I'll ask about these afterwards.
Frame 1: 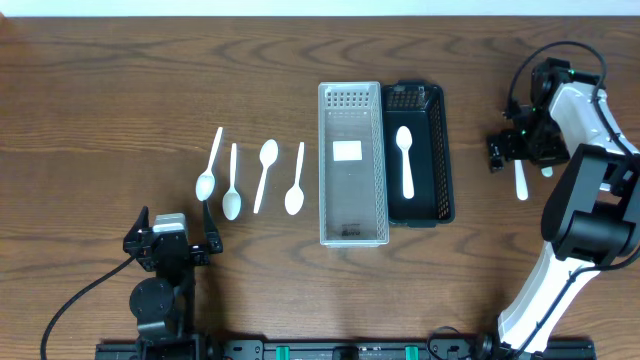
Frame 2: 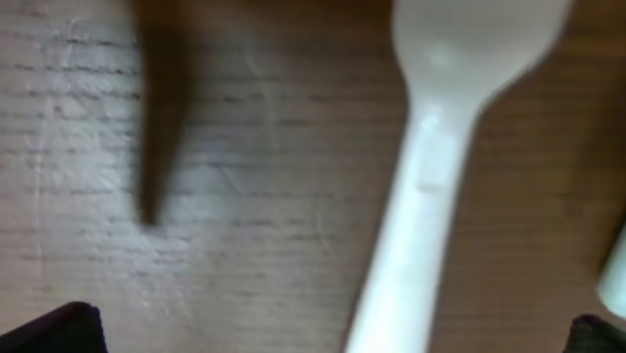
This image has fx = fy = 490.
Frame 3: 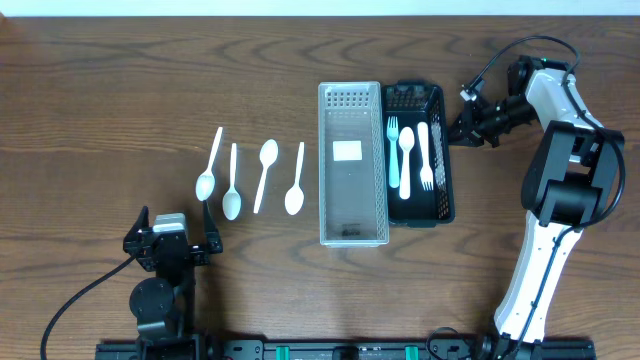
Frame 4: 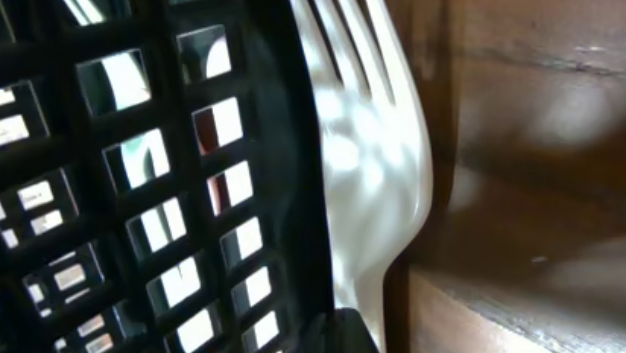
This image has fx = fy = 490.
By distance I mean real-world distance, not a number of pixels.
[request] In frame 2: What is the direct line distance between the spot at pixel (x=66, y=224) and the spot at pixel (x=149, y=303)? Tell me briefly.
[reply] Around 2.9 cm.
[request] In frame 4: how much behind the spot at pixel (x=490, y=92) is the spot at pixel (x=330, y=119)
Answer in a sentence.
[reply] It's 2.2 cm deeper.
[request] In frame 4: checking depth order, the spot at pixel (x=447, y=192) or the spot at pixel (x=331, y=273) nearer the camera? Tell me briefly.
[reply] The spot at pixel (x=447, y=192).
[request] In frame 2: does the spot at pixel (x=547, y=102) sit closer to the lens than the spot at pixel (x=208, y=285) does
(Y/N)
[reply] Y
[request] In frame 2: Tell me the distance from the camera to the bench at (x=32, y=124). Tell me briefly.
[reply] 9.7 cm, roughly.
